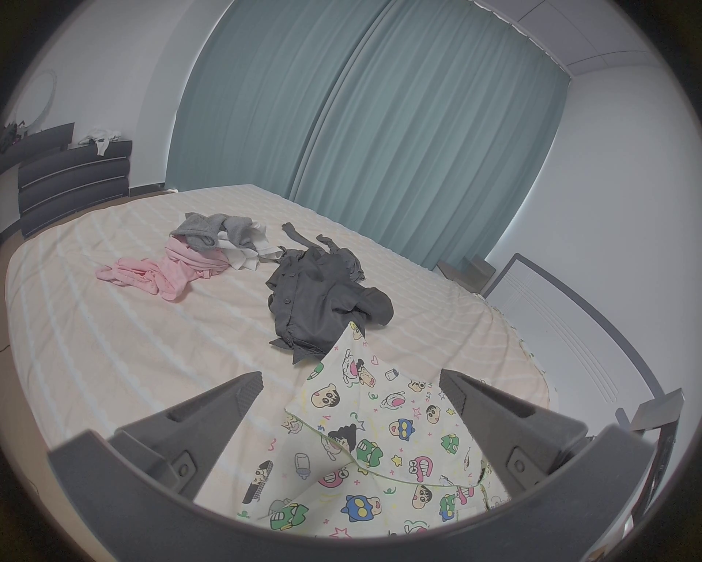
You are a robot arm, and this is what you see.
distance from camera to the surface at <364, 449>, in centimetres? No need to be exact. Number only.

23

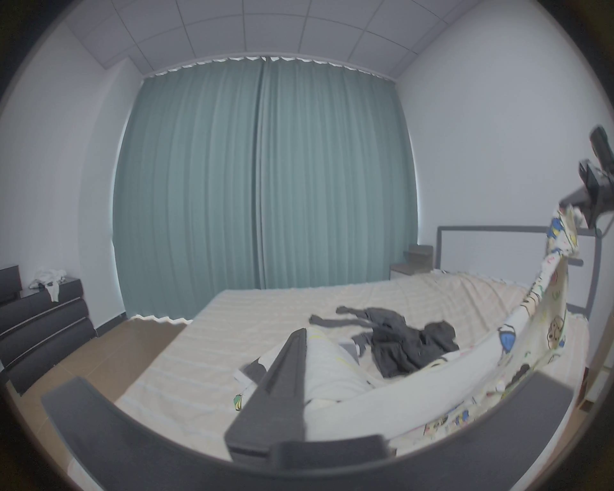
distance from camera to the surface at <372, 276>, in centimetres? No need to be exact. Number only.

161

